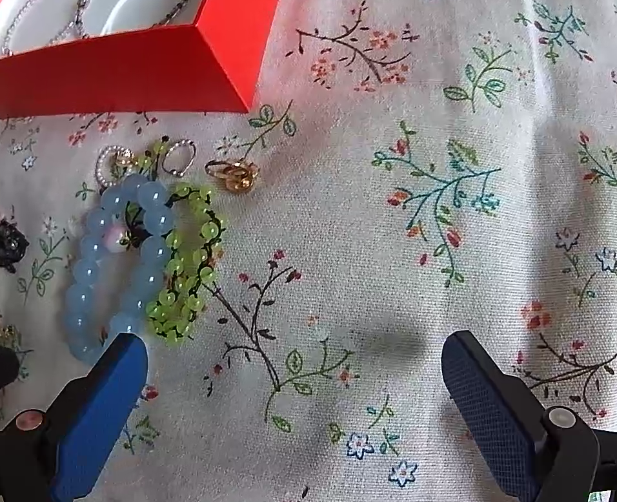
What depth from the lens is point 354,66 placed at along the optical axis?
15.0 cm

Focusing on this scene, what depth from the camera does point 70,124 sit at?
170 mm

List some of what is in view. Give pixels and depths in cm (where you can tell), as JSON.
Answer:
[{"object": "red box", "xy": [113, 83], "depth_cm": 14.0}, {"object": "green bead bracelet", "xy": [186, 271]}, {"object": "blue bead bracelet", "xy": [117, 263]}, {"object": "floral cloth", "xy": [487, 95], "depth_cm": 13.6}]

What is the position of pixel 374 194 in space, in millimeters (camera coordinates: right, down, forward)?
(22, -19, 134)

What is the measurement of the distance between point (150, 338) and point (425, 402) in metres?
0.10

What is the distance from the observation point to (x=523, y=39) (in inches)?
5.44

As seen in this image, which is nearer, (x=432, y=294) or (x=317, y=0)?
(x=432, y=294)

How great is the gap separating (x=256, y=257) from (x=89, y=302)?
0.253 ft

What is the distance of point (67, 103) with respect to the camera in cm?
15.9

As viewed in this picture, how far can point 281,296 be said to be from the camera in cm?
13.3

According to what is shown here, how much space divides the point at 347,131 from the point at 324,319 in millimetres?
67

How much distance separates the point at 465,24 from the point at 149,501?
0.766 feet

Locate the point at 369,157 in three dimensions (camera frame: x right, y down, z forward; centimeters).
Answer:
(2.2, -3.3, 13.7)

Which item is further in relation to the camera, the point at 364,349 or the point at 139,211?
the point at 139,211

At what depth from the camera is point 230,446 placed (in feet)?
0.41

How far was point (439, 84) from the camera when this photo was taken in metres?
0.14

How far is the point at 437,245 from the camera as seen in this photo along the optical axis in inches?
5.03
